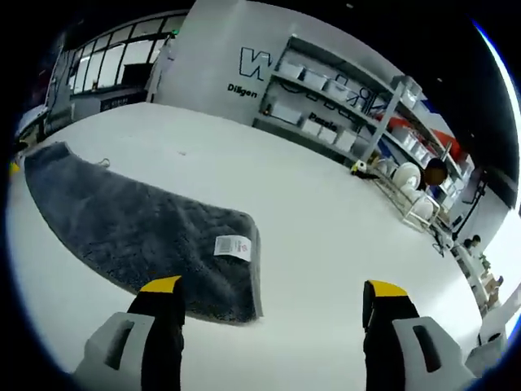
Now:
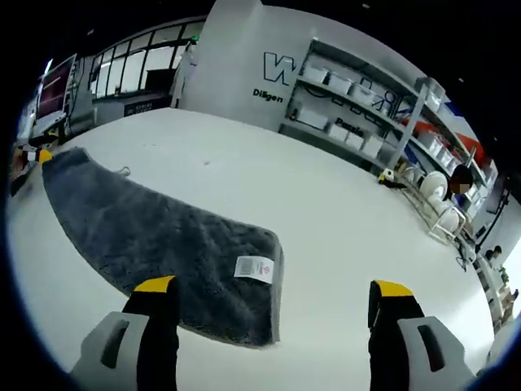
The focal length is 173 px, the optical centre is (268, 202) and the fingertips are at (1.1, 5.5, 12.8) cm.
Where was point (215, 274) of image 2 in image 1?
[195, 253]
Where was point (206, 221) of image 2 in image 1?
[184, 207]
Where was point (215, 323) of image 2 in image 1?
[199, 301]
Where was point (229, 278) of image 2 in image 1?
[209, 256]
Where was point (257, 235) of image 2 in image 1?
[233, 217]
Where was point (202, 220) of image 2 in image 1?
[180, 204]
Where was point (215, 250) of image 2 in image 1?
[195, 232]
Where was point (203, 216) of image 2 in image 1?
[181, 201]
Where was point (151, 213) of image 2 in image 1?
[132, 200]
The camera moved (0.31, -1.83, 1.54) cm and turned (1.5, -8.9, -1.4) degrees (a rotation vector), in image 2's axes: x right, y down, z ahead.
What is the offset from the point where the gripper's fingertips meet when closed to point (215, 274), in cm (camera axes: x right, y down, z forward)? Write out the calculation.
Match in image 1: (195, 253)
Lens distortion: too large to triangulate
Depth ≈ 18.0 cm
Right of the camera ≈ -6.1 cm
Down from the camera ≈ 8.3 cm
Offset = (right, down, depth) - fingertips = (-6.1, 8.3, 18.0) - (1.1, 5.5, 12.8) = (-7.2, 2.8, 5.2) cm
Is that point where the fingertips would close? no
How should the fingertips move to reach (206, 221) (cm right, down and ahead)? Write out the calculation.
Match in image 1: (184, 207)
Lens distortion: too large to triangulate
Depth ≈ 24.5 cm
Right of the camera ≈ -9.3 cm
Down from the camera ≈ 2.9 cm
Offset = (right, down, depth) - fingertips = (-9.3, 2.9, 24.5) - (1.1, 5.5, 12.8) = (-10.4, -2.6, 11.7) cm
Is that point where the fingertips would close? no
